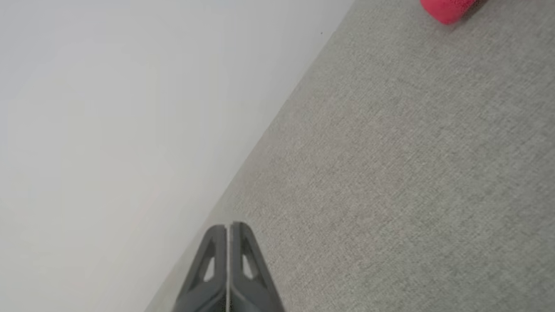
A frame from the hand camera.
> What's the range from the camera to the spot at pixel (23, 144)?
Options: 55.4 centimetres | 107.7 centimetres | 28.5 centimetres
55.4 centimetres
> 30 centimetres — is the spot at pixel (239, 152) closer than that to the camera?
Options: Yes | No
No
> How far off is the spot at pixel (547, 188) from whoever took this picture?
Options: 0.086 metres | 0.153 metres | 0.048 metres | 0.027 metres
0.153 metres
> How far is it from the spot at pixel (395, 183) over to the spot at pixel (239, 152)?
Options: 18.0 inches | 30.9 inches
18.0 inches
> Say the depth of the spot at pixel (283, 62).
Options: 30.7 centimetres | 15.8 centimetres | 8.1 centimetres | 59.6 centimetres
59.6 centimetres
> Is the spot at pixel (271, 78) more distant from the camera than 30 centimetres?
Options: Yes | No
Yes
